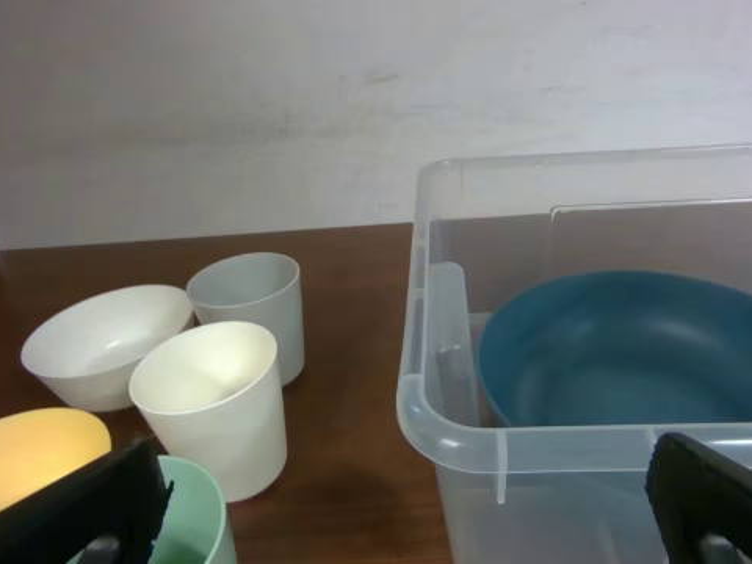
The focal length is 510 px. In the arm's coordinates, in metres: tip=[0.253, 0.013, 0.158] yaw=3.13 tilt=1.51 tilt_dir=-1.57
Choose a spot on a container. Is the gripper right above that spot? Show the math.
Container: at (740, 216)
Going straight down, the gripper lands: below the picture
Error right in the picture ≈ 0.233 m
Error up in the picture ≈ 0.280 m
Picture right, in the arm's axes = (cos(yaw), sin(yaw)) = (cos(3.13), sin(3.13)) = (-1.000, 0.012)
Picture up, in the arm's axes = (-sin(yaw), cos(yaw)) = (-0.012, -1.000)
Move = error right × picture right + error up × picture up = 0.233 × (-1.000, 0.012) + 0.280 × (-0.012, -1.000) = (-0.236, -0.277) m
New position = tip + move = (0.253, 0.013) + (-0.236, -0.277) = (0.017, -0.264) m
Distance to move = √((-0.236)² + (-0.277)²) = 0.364 m
Lined up (within 0.02 m)? 0.364 ≥ 0.02, so no
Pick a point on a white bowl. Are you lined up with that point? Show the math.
White bowl: at (88, 345)
Going straight down, the gripper lands: below the picture
Error right in the picture ≈ -0.273 m
Error up in the picture ≈ 0.261 m
Picture right, in the arm's axes = (cos(yaw), sin(yaw)) = (cos(3.13), sin(3.13)) = (-1.000, 0.012)
Picture up, in the arm's axes = (-sin(yaw), cos(yaw)) = (-0.012, -1.000)
Move = error right × picture right + error up × picture up = -0.273 × (-1.000, 0.012) + 0.261 × (-0.012, -1.000) = (0.270, -0.264) m
New position = tip + move = (0.253, 0.013) + (0.270, -0.264) = (0.523, -0.251) m
Distance to move = √(0.270² + (-0.264)²) = 0.378 m
Lined up (within 0.02 m)? 0.378 ≥ 0.02, so no
